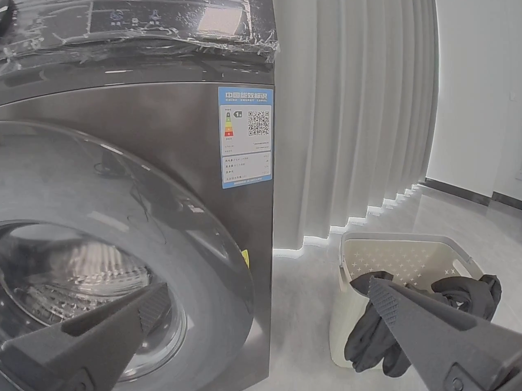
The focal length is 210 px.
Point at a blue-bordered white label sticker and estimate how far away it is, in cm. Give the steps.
Pixel: (243, 109)
Opposite edges: (246, 88), (246, 184)
Span in the image = 184 - 88 = 96 px
True span ≈ 10.8 cm
Depth = focal length * true span / span in the image = 210 * 10.8 / 96 = 23.6 cm
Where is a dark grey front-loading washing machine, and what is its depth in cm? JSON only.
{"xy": [74, 133], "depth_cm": 12.3}
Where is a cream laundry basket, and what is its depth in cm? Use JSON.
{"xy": [421, 260], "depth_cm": 56.1}
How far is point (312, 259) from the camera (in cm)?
98.5
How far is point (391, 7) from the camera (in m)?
0.990
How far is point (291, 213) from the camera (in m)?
0.965
